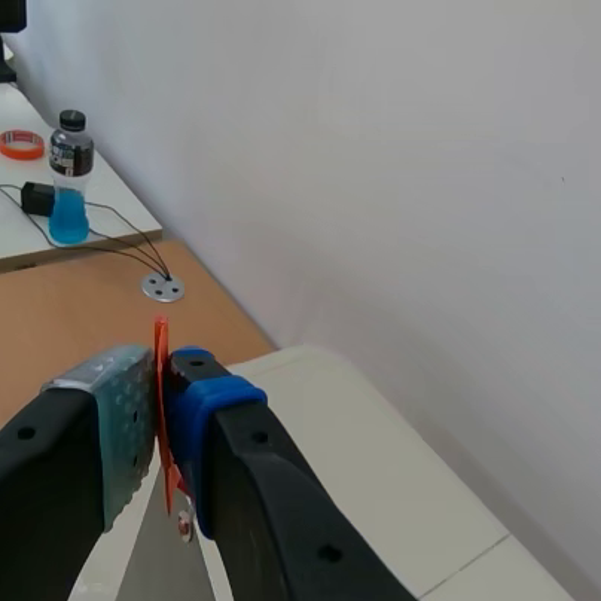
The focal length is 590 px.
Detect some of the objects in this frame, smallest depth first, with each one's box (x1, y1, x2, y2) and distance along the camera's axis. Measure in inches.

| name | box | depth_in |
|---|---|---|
| plastic bottle | [49, 110, 94, 245] | 35.2 |
| black power adapter | [21, 181, 55, 217] | 40.3 |

